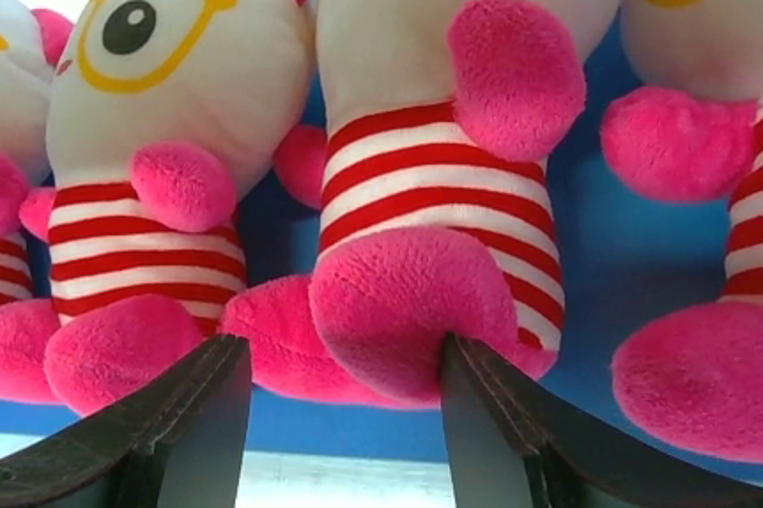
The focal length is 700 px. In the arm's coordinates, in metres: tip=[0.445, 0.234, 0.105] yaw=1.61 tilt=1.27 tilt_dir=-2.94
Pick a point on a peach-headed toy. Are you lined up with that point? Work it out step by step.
Peach-headed toy: at (184, 75)
Going straight down, the gripper lands at: (342, 347)
Gap right in the picture: about -0.056 m
Gap up in the picture: about 0.091 m
Picture right, in the arm's axes = (cos(yaw), sin(yaw)) = (cos(1.61), sin(1.61)) = (-0.039, 0.999)
Picture up, in the arm's axes = (-sin(yaw), cos(yaw)) = (-0.999, -0.039)
Move = gap right * picture right + gap up * picture up = -0.056 * (-0.039, 0.999) + 0.091 * (-0.999, -0.039) = (-0.089, -0.059) m
Goal = tip + move = (0.445, 0.234) + (-0.089, -0.059) = (0.356, 0.175) m
Distance to move = sqrt((-0.089)^2 + (-0.059)^2) = 0.107 m
Lined up (within 0.02 m)? 0.107 >= 0.02, so no
